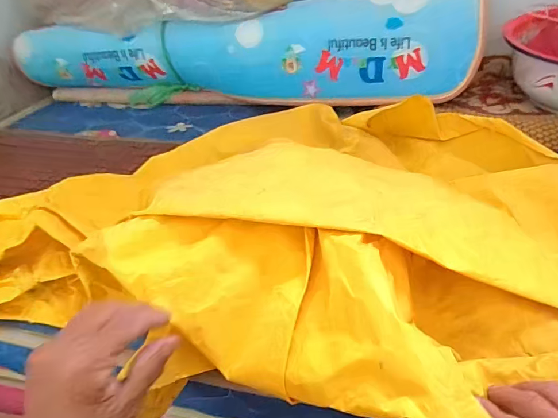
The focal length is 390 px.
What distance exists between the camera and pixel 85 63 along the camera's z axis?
3.505 ft

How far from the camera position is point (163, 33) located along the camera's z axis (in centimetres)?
97.4

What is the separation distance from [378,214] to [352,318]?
12.5 centimetres

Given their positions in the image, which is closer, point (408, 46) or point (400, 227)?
point (400, 227)

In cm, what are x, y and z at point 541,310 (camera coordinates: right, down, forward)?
(28.0, 10.8, 38.1)

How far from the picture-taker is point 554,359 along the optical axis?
33.2 centimetres

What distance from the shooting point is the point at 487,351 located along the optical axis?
370 millimetres

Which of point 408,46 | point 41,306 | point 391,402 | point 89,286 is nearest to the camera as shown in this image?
point 391,402

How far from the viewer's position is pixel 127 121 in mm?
1023

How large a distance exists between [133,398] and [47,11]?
1.128 meters

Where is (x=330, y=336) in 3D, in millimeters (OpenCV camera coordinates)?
(44, 107, 318)

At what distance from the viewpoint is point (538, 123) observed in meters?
0.730

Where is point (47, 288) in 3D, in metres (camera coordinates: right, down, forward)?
(-0.288, 0.104, 0.528)

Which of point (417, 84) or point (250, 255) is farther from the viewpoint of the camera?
point (417, 84)

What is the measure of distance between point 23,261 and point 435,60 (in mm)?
810

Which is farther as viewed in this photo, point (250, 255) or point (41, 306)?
point (41, 306)

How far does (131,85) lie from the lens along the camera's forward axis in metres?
1.075

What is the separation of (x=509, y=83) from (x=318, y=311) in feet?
2.791

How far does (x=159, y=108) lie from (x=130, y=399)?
2.989 feet

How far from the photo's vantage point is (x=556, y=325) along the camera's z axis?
1.195 feet

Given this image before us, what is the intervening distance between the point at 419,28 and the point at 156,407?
82.6cm

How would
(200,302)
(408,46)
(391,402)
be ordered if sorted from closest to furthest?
(391,402) → (200,302) → (408,46)

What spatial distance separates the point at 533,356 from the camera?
341 millimetres
